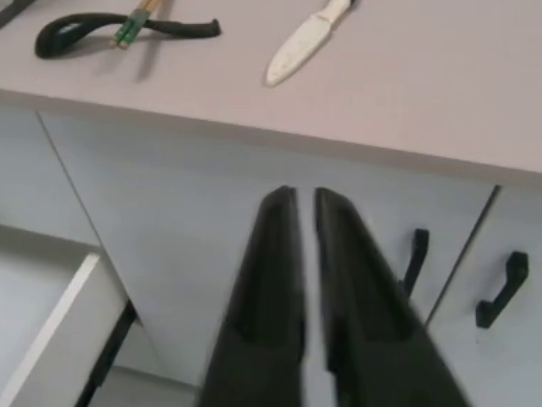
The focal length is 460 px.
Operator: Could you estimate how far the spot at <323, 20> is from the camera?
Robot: 18.3 inches
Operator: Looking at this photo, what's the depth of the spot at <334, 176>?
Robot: 15.0 inches
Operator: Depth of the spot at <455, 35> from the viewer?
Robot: 18.6 inches
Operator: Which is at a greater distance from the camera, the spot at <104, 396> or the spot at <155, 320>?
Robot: The spot at <104, 396>
